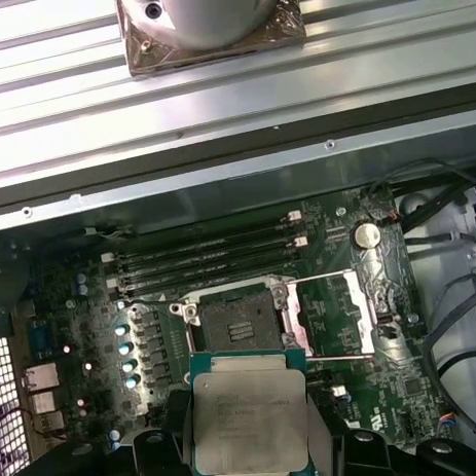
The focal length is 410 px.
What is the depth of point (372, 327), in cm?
31.9
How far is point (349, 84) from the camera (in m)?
0.354
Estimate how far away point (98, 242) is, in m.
0.323
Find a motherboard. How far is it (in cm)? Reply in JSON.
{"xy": [310, 275], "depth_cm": 32.4}
